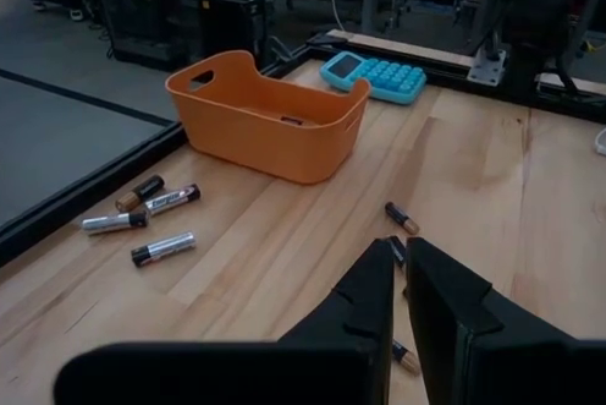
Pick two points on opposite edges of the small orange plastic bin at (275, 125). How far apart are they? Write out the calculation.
Real span ≈ 19.7 cm
Opposite edges: (170, 92), (355, 137)
Apparent span = √((355 - 170)² + (137 - 92)²) = 190 px
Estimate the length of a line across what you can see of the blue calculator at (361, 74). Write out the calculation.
Real span ≈ 16.0 cm
Opposite edges: (322, 66), (422, 88)
Apparent span = √((422 - 322)² + (88 - 66)²) = 102 px
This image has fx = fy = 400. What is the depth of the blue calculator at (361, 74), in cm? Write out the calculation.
Depth = focal length · real span / apparent span = 400 · 16.0 / 102 = 62.7 cm
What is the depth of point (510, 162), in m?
0.49
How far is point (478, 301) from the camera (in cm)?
6.8
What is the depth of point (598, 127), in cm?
58.7
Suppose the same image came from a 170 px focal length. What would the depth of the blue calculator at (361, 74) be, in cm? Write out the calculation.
Depth = focal length · real span / apparent span = 170 · 16.0 / 102 = 26.7 cm
